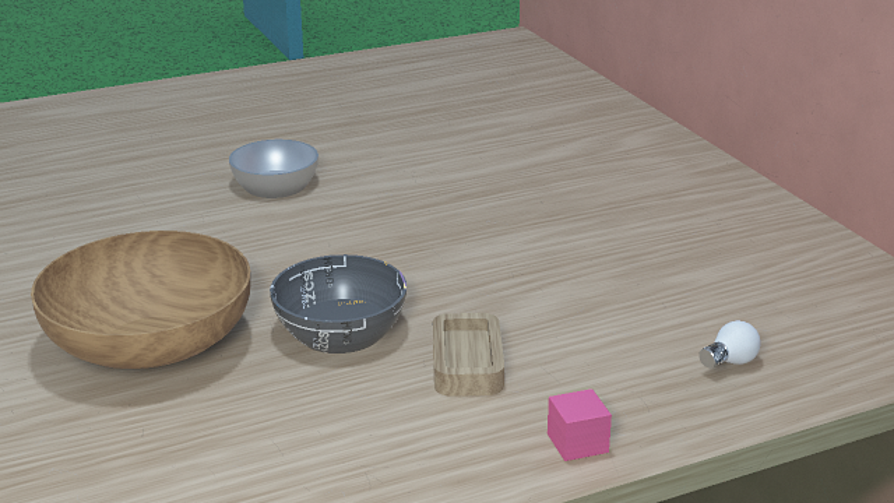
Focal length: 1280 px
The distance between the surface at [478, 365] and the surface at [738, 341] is 0.205 m.
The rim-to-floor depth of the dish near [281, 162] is 0.029 m.
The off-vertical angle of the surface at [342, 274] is 20°.
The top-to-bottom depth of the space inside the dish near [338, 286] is 0.035 m.
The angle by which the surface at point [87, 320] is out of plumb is 58°.
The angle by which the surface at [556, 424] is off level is 89°.
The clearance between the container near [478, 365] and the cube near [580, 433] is 0.064 m.
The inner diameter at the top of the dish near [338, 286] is 0.107 m.
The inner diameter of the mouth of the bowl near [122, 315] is 0.168 m.
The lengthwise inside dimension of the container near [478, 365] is 0.073 m.
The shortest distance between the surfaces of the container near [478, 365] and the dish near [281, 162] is 0.297 m.
